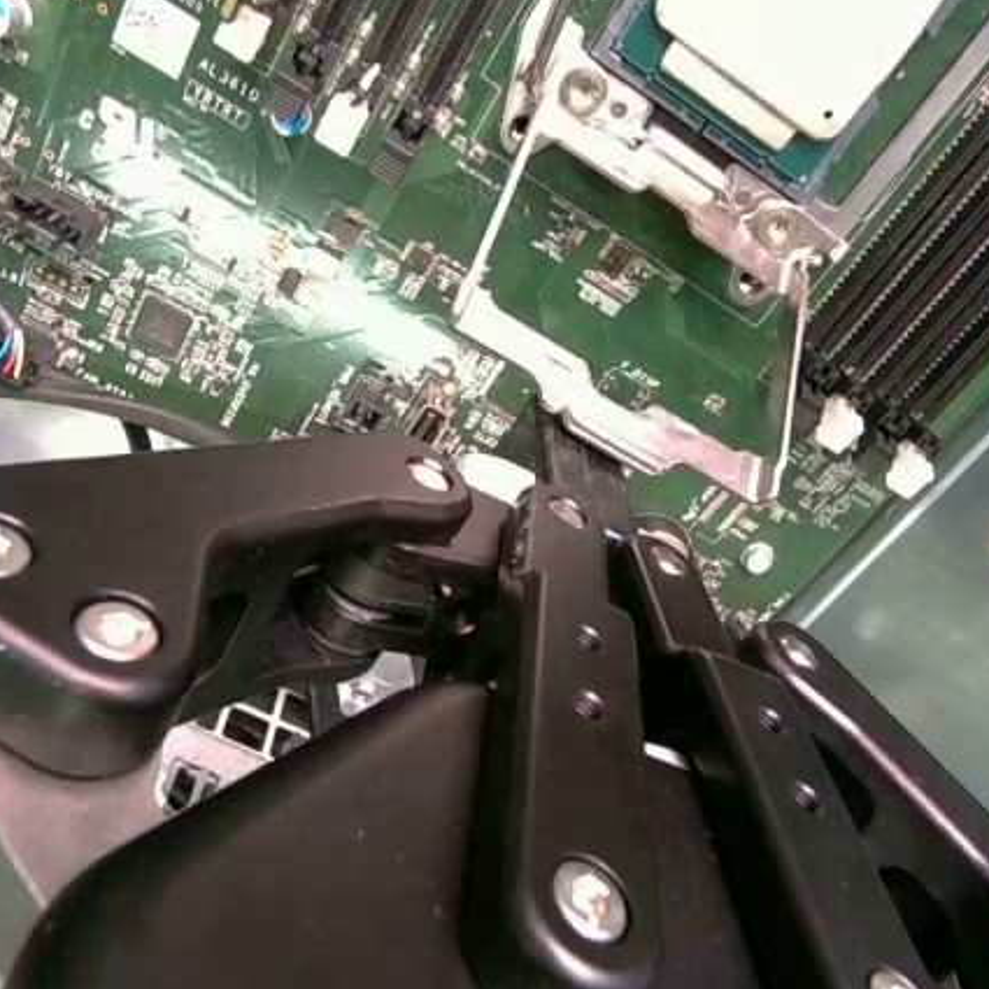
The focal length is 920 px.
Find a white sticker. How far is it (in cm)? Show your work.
Location: (154, 31)
Edge pixels: (139, 59), (171, 3)
Size in the image = sqrt((171 - 139)**2 + (59 - 3)**2) = 64 px
Real size ~ 1.2 cm
Distance from the camera = focal length * real size / size in the image = 920 * 1.2 / 64 = 17.2 cm
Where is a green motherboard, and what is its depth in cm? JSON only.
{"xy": [226, 271], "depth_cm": 19.0}
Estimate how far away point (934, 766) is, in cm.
10.9
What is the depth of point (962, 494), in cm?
20.2
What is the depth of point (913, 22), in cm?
15.9
